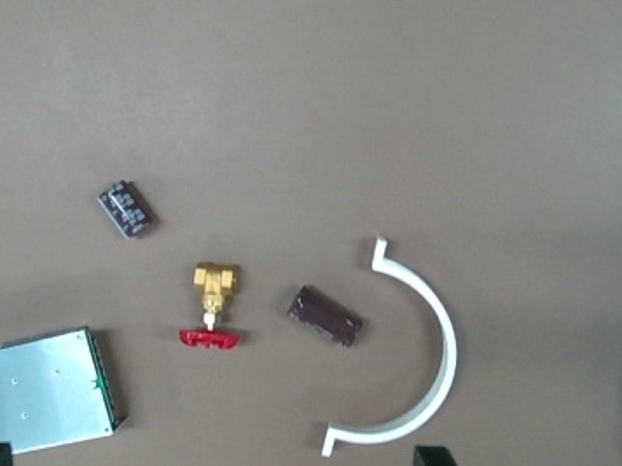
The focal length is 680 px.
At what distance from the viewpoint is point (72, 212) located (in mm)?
614

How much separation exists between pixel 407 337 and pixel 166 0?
1.207 feet

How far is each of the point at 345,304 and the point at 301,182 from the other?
0.116m

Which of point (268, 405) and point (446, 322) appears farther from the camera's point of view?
point (268, 405)

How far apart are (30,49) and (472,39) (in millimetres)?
394

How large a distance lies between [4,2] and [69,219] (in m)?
0.208

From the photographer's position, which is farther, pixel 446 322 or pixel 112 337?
pixel 112 337

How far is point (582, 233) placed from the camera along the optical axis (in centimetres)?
59.4

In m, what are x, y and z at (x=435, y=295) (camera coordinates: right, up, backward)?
(0.104, -0.053, -0.584)

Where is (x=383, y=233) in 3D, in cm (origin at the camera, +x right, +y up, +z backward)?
(6.2, 0.0, -60.2)

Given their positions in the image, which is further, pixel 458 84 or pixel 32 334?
pixel 32 334

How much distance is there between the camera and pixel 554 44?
0.579 meters

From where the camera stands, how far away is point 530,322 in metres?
0.603

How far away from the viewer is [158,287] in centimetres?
61.7

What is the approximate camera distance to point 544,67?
0.582 metres

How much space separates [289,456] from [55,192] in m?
0.327

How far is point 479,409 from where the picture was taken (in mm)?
613

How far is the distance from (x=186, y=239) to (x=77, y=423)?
0.192 m

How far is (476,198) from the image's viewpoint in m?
0.595

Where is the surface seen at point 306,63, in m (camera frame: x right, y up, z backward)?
(-0.005, 0.148, -0.591)

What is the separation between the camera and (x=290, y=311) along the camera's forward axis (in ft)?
1.937
